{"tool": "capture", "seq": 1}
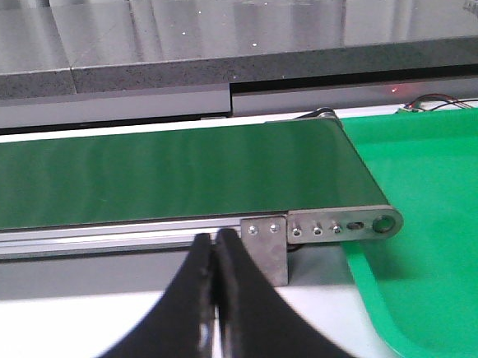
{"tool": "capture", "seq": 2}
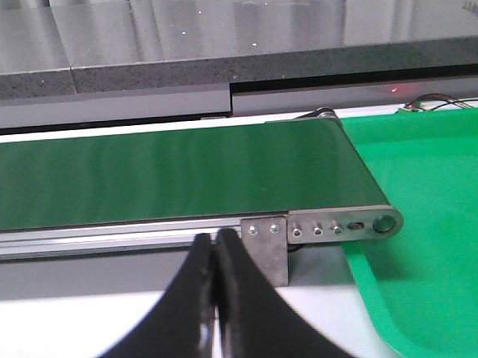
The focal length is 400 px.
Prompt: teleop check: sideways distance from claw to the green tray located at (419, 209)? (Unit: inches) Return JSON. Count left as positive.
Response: {"left_in": -7.6}

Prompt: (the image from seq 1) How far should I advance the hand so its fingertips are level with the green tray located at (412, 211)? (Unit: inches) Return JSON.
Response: {"estimate_in": 9.6}

